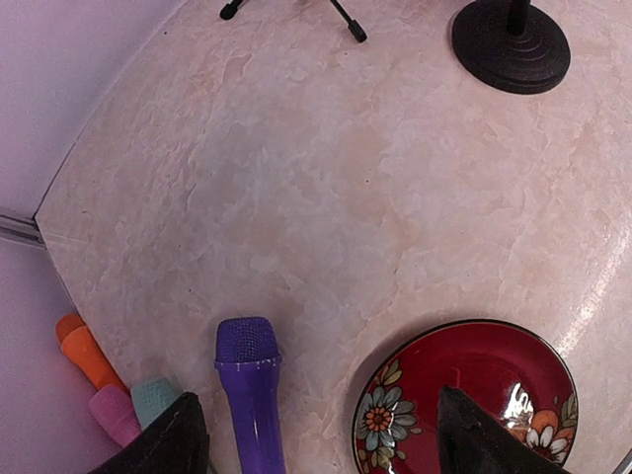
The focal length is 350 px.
Question: If the robot kept only the right half of the image, would the tripod stand at 508,43 still be visible?
Answer: Yes

Question: Sorting detections by x descending, would the red dish at 497,360 come before or after an object sitting exactly at the image centre?
Answer: Before

